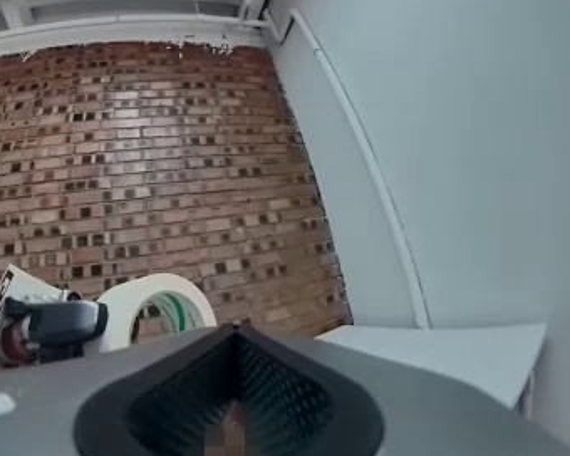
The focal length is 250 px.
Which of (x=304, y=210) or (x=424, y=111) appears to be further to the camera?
(x=304, y=210)

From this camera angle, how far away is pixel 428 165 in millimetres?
767

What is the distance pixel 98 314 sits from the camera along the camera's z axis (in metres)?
0.137

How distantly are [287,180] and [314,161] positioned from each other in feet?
0.598

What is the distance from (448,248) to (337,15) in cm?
103.9

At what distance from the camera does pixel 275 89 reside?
1375mm

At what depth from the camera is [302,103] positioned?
127.3cm

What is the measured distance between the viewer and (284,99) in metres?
1.379

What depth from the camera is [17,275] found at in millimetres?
166

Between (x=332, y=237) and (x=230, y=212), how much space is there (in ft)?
1.676

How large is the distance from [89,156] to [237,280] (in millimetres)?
838

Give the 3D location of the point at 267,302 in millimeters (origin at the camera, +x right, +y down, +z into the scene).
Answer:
(-68, 313, 1049)

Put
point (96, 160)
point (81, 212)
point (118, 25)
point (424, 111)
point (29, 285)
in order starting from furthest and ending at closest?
1. point (118, 25)
2. point (96, 160)
3. point (81, 212)
4. point (424, 111)
5. point (29, 285)

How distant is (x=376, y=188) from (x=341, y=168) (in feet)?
0.769

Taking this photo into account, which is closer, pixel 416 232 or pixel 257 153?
pixel 416 232

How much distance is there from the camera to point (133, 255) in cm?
86.4

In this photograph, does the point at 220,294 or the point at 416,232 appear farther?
the point at 220,294

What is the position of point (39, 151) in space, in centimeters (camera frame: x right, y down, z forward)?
(-105.7, -31.7, 75.6)

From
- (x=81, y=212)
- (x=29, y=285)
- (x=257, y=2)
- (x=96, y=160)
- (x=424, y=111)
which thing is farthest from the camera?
(x=257, y=2)

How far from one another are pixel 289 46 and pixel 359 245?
116.7cm

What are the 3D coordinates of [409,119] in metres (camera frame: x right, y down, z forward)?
(0.430, -0.351, 0.787)

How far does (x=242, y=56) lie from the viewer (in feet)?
4.436

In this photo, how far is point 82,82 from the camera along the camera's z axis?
898mm
